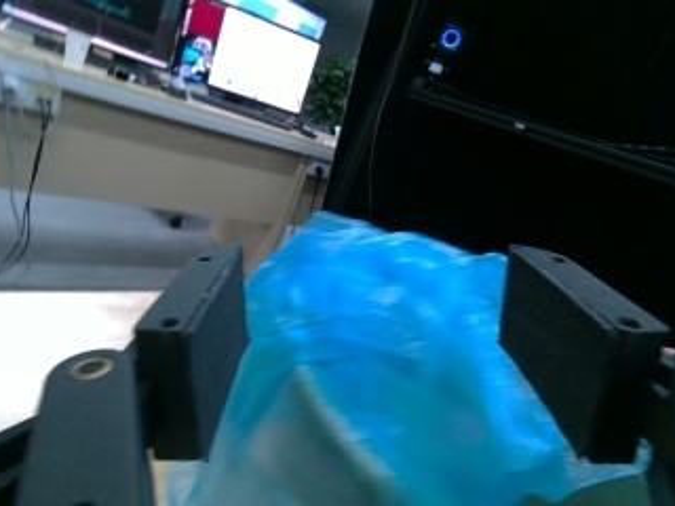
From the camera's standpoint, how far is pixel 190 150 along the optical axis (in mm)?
1700

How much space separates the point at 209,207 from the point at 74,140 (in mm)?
567

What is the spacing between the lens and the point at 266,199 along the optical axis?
2045 millimetres

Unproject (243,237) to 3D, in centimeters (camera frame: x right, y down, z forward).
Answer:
(-47.8, -8.1, 233.0)

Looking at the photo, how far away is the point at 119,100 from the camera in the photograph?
1443 millimetres

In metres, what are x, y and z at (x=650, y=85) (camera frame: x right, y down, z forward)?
(0.779, -0.418, 1.134)

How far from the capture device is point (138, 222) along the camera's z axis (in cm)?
233.9

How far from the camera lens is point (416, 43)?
1509 mm

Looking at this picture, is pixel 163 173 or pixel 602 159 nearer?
pixel 602 159

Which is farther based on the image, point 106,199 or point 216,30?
point 216,30

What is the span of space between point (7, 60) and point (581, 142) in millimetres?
1536

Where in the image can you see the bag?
(395, 348)

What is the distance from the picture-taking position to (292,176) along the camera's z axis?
207.2 cm

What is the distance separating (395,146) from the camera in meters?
1.617

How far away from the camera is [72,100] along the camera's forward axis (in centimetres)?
136.9

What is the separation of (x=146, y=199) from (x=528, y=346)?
1.768m

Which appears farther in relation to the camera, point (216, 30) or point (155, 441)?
point (216, 30)

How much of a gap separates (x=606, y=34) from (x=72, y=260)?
194.0 cm
